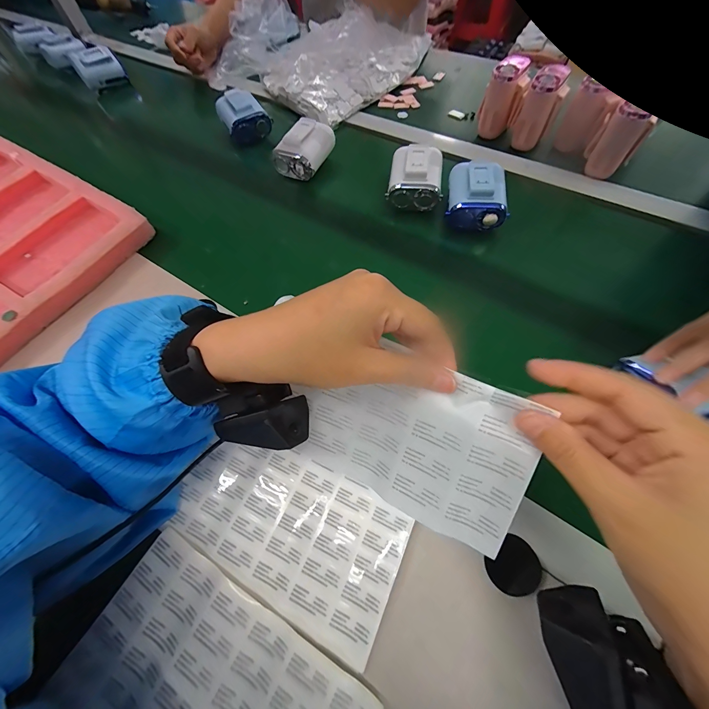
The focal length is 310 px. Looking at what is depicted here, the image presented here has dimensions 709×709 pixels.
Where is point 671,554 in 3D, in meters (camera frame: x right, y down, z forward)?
(0.118, 0.074, 0.115)

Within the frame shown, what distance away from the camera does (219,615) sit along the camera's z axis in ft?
0.70

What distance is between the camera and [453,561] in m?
0.23

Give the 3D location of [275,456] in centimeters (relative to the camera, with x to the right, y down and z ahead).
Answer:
(-6.8, 8.9, 26.8)

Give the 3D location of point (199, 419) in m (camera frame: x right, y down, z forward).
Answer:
(-0.103, 0.043, 0.205)

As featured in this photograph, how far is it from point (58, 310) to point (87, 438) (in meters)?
0.27

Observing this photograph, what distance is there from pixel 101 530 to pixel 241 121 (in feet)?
1.94

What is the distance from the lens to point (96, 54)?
678mm

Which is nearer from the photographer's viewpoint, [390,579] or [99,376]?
[99,376]

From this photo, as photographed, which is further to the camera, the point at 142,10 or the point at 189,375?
the point at 142,10

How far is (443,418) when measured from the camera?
0.17 meters

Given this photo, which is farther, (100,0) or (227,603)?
(100,0)

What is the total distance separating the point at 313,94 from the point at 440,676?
0.78m

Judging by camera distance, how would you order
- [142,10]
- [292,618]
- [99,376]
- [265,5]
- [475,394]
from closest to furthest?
[475,394]
[99,376]
[292,618]
[265,5]
[142,10]

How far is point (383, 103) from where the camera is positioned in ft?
1.92

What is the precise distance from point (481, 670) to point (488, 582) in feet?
0.16

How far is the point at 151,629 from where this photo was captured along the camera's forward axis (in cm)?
21.5

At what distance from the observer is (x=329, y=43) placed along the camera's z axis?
1.948 ft

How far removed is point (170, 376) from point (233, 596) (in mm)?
167

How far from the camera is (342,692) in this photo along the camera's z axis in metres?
0.19

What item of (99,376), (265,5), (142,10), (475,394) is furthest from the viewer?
(142,10)

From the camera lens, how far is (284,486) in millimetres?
258
